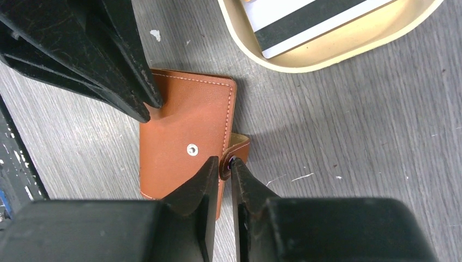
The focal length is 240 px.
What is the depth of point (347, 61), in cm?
14.8
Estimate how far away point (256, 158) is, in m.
0.179
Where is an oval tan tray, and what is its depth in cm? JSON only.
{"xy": [381, 27], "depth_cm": 13.1}
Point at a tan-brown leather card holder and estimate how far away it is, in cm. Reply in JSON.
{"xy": [187, 135], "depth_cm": 16.9}
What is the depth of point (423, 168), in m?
0.150
